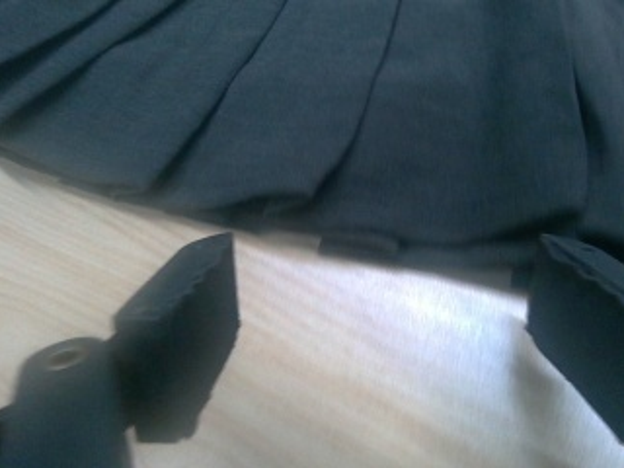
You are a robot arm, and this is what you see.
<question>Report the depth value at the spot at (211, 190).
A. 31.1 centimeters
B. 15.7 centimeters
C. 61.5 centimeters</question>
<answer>B.</answer>
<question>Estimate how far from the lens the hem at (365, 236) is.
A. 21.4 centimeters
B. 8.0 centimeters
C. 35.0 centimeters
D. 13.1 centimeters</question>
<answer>D.</answer>
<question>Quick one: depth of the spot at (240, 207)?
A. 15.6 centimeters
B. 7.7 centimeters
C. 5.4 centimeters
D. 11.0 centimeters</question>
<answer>A.</answer>
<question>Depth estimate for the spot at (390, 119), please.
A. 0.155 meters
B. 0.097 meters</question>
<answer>A.</answer>
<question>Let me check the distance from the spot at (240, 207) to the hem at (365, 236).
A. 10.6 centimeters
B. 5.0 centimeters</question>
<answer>B.</answer>
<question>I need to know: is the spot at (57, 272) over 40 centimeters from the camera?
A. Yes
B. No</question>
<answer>B.</answer>
